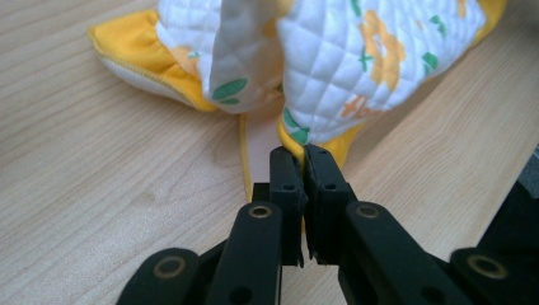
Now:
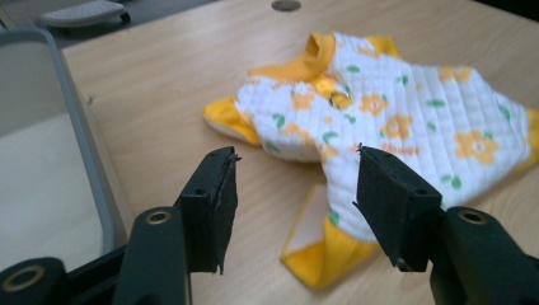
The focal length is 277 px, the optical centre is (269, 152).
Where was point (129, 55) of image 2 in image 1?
out of view
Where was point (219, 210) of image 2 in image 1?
on the gripper
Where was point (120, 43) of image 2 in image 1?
out of view
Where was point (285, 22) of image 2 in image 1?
out of view
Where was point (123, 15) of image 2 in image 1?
out of view
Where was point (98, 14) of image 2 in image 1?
out of view
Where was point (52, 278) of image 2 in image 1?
on the gripper
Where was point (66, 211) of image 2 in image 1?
out of view
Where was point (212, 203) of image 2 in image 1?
on the gripper
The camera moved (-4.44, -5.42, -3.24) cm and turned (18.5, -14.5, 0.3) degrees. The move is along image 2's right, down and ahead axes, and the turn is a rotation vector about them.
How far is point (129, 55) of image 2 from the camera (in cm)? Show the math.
Same point in image 1: out of view, so can't triangulate
Estimated depth: about 35.5 cm
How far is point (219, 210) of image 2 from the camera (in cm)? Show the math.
Same point in image 1: it moves with the camera, so can't triangulate
Estimated depth: about 7.5 cm
